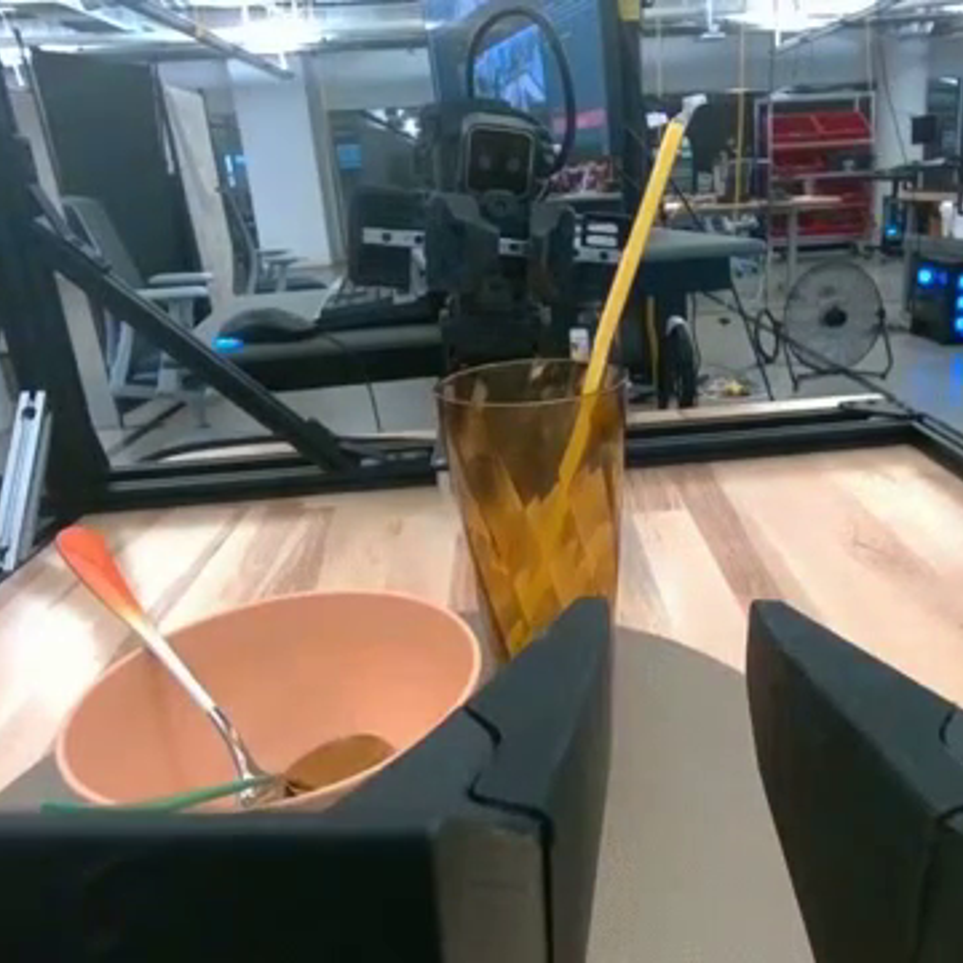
- How far must I push the gripper forward so the fingertips line up with the orange-handled spoon at (151, 637), in millimetres?
- That'd be 207 millimeters.
- displacement to the pink bowl at (263, 694), fingertip origin, gripper axes
Answer in millimetres.
- The move is 157 millimeters to the left, 161 millimeters down and 220 millimeters forward.
- How far above or below the gripper's pointing line does the orange-handled spoon at (151, 637) sit in the in-hand camera, in millimetres?
- You need 126 millimeters down.
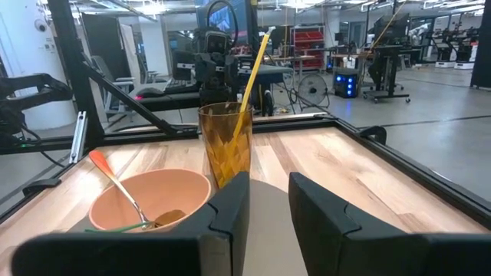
- How far must I push the gripper forward so the fingertips line up with the terracotta bowl at (153, 195), in millimetres?
- That'd be 224 millimeters.
- displacement to the orange-handled spoon at (115, 180), fingertip origin, gripper axes
Answer in millimetres.
- The move is 197 millimeters to the left, 123 millimeters down and 209 millimeters forward.
- How far above or below the gripper's pointing line does the terracotta bowl at (153, 195) sit in the in-hand camera, in millimetres?
- You need 158 millimeters down.
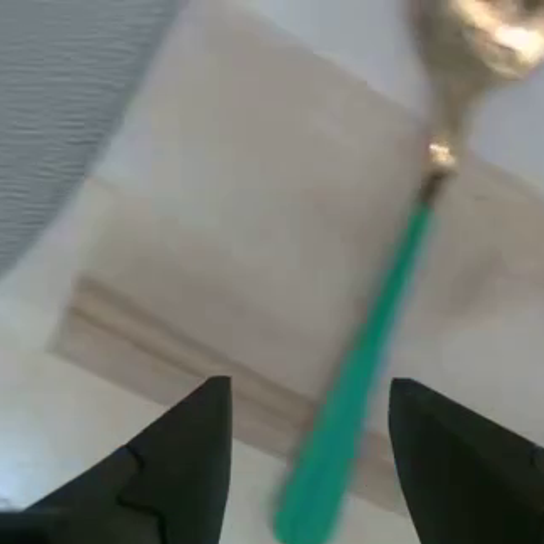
- How far must I push the gripper forward so the fingertips line up with the green-handled spoon at (369, 352), in millimetres?
- That'd be 17 millimeters.
- How far above or below the gripper's pointing line does the green-handled spoon at (369, 352) sit in the in-hand camera, in millimetres?
- You need 1 millimeter up.
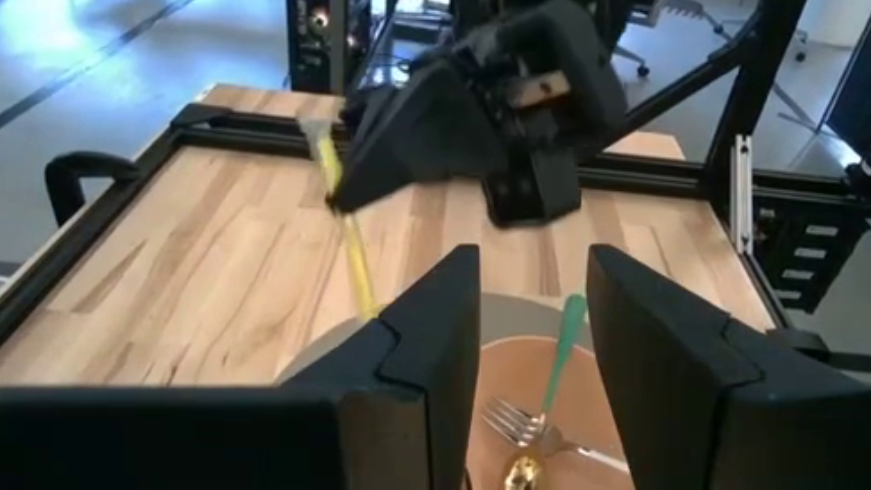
- How far must I push the gripper forward so the fingertips line up with the green-handled fork at (564, 347), in millimetres?
- That'd be 291 millimeters.
- How far above or below the gripper's pointing line does the green-handled fork at (564, 347) sit in the in-hand camera, in millimetres?
- You need 233 millimeters down.
